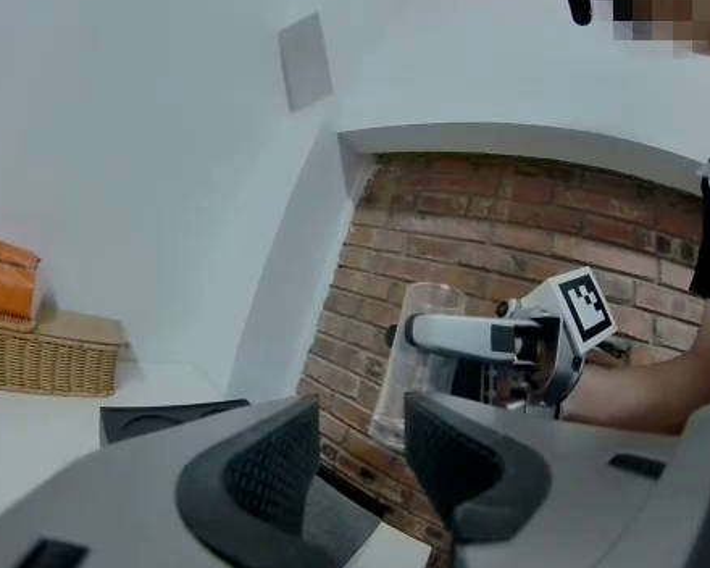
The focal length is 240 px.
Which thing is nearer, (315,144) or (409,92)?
(409,92)

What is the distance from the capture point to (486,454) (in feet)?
0.168

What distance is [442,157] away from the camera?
541 mm

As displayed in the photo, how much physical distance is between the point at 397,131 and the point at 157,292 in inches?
23.85

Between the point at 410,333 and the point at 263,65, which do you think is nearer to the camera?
the point at 410,333

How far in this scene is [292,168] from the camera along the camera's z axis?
1.609ft

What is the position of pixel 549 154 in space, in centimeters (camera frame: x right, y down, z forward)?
(38.1, -25.7, 36.6)

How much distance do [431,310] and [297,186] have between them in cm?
42.2

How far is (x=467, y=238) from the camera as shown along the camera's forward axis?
1.552 feet

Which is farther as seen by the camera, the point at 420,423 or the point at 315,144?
the point at 315,144

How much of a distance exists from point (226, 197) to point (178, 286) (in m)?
0.221

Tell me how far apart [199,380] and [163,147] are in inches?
18.67

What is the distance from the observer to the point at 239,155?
1.621 feet

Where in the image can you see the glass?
(420, 355)

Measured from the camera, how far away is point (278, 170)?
51.7cm

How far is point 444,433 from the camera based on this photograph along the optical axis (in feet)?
0.221

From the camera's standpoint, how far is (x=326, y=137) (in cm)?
51.2

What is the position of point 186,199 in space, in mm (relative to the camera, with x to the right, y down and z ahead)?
(-343, -171, 426)
